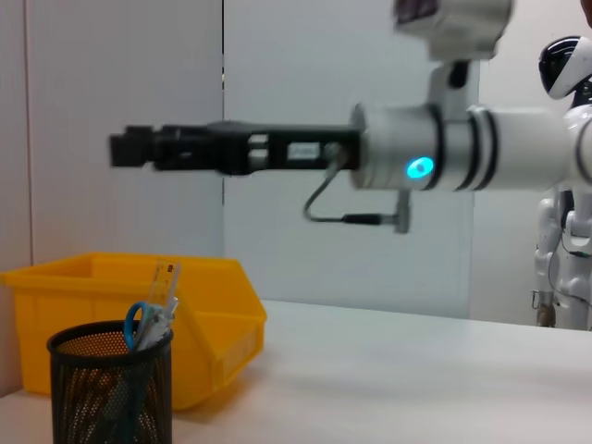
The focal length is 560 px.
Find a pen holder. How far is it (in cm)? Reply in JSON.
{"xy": [112, 383], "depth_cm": 35.3}
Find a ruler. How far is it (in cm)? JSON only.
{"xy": [165, 284], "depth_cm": 38.6}
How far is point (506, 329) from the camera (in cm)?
78.4
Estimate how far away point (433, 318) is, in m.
0.837
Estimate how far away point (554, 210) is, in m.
2.214
